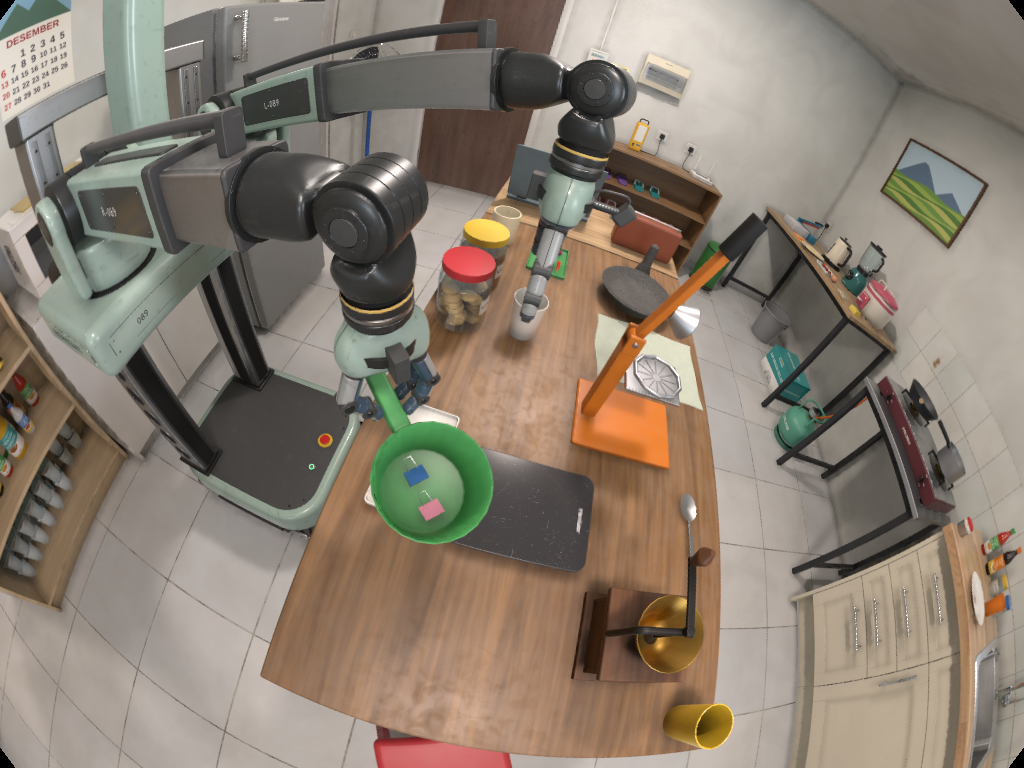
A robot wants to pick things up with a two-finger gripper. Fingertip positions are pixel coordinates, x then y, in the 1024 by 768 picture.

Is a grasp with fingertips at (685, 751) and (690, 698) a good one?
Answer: Yes

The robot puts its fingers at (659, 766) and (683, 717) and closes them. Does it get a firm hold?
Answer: No

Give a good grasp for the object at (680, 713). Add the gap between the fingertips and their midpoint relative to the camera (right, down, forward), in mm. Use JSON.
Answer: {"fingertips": [[680, 751], [694, 697]], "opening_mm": 89, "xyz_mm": [249, 483, 340]}

